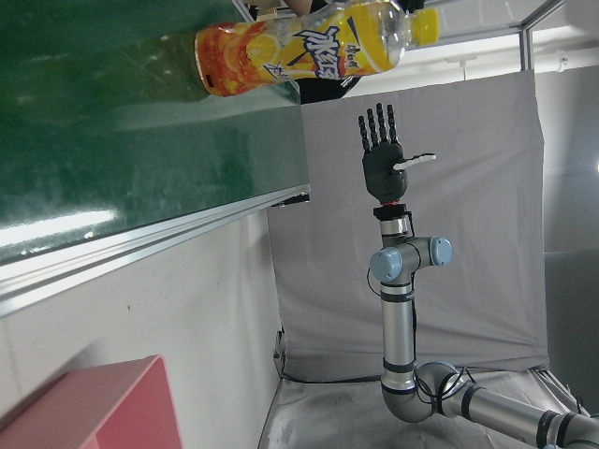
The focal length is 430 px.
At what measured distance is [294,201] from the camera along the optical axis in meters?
1.225

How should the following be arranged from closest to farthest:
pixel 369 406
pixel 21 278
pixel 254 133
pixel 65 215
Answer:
pixel 21 278, pixel 65 215, pixel 254 133, pixel 369 406

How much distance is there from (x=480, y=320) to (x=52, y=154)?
153.7 cm

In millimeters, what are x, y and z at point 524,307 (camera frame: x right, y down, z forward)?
(762, 285, 1473)

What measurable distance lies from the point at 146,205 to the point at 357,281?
1.310 m

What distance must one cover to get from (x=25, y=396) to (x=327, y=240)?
1168 millimetres

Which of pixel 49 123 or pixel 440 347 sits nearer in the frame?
pixel 49 123

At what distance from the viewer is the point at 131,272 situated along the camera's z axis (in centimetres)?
62.5

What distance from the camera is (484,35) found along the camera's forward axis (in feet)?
4.564

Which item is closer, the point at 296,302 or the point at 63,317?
the point at 63,317

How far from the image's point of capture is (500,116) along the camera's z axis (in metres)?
1.401

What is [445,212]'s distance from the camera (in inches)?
57.41

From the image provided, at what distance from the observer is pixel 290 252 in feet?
5.099

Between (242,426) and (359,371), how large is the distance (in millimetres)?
603

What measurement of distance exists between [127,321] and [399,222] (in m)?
0.735

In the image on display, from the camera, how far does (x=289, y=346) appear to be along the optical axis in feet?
5.227

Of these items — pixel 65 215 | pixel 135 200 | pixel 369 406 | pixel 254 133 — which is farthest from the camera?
pixel 369 406

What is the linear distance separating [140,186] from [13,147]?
0.097 m

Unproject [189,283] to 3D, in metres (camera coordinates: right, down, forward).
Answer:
(-0.213, 0.114, 0.822)

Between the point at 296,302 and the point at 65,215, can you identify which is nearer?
the point at 65,215

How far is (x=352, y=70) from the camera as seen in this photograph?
1.263 feet

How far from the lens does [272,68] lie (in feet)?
1.275

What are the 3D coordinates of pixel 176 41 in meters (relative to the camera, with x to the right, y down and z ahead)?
(-0.100, -0.147, 0.347)
